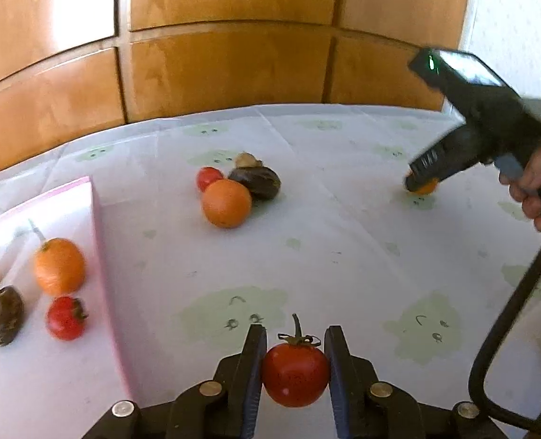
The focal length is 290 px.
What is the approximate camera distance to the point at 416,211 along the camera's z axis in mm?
275

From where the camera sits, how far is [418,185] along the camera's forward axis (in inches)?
11.25

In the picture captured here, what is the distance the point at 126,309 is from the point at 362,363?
0.152 m

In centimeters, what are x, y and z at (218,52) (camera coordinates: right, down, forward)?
(-9.4, -29.4, 44.0)

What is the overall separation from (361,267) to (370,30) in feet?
1.749

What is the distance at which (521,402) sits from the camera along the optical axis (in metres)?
0.108

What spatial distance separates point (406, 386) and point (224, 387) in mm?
118

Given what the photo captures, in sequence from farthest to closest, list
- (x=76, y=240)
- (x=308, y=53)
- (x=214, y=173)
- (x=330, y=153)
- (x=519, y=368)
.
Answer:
(x=308, y=53) > (x=330, y=153) > (x=214, y=173) > (x=76, y=240) > (x=519, y=368)

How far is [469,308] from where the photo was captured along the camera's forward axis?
6.94 inches

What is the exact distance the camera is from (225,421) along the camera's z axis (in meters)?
0.062

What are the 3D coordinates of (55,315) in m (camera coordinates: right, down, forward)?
(-0.130, 0.051, 0.131)

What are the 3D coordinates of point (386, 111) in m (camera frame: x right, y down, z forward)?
(0.243, -0.241, 0.561)

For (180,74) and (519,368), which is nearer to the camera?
(519,368)

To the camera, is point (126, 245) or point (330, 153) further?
point (330, 153)

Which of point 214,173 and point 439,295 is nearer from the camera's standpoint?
point 439,295

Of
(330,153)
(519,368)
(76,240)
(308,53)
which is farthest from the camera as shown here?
(308,53)

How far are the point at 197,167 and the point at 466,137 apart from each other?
0.878 feet

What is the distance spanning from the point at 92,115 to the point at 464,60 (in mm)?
534

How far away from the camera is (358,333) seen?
16.3cm

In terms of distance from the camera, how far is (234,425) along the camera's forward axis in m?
0.060

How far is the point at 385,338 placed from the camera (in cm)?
15.9

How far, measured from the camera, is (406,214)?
269mm

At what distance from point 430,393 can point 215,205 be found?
0.650ft
